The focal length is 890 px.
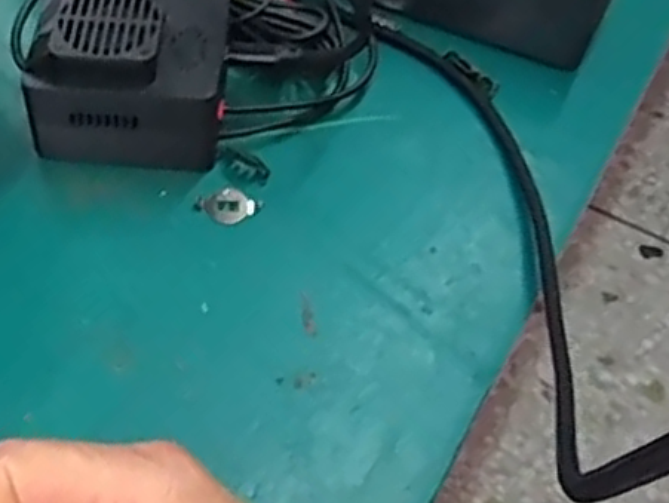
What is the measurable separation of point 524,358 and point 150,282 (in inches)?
36.79

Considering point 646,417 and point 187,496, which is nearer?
point 187,496

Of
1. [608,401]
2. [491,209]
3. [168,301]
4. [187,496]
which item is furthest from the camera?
[608,401]

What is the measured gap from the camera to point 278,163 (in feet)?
1.21

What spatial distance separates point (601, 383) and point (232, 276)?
0.96 metres

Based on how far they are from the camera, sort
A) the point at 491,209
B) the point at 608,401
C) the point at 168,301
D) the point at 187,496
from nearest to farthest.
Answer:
1. the point at 187,496
2. the point at 168,301
3. the point at 491,209
4. the point at 608,401

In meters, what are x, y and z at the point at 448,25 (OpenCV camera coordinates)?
(0.052, -0.105, 0.422)

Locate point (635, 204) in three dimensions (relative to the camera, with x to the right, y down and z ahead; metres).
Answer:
(0.430, -0.072, 1.384)

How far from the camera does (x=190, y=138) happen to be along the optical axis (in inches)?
13.53

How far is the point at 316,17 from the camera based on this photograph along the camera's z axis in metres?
0.39

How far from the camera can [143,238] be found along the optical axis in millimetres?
343

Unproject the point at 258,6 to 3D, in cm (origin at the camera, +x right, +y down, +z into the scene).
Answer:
(-3.3, -10.8, 38.7)

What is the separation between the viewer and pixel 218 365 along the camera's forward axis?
31.8 cm

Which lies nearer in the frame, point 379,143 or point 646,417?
point 379,143

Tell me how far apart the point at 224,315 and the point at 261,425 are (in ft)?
0.15

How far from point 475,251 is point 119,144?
146 millimetres

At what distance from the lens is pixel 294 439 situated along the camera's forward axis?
307 millimetres

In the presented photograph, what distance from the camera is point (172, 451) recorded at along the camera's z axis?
8.95 inches

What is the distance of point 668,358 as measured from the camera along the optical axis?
1.26 m

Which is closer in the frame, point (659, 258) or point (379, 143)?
point (379, 143)

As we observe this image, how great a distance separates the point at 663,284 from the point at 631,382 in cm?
15.3

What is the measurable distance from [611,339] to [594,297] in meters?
0.06

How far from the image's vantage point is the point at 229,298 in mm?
333
